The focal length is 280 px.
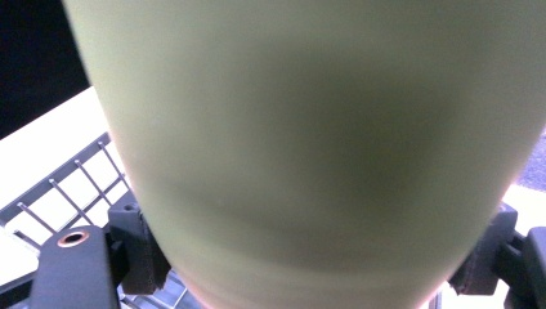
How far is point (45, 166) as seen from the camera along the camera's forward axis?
0.34 metres

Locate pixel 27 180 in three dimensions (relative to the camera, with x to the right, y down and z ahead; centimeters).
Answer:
(-28.9, 3.2, 32.8)

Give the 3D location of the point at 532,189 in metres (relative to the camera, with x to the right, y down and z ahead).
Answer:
(0.256, 0.035, 0.274)

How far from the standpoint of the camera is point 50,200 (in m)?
0.30

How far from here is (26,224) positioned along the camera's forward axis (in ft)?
0.93

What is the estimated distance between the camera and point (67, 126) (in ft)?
1.32

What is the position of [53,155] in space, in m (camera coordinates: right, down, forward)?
(-0.284, 0.001, 0.359)

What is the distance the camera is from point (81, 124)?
403 millimetres

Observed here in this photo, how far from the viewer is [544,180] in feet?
0.92

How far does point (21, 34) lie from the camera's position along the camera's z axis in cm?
75.8

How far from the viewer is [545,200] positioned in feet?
0.87

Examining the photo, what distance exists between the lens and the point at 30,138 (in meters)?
0.39
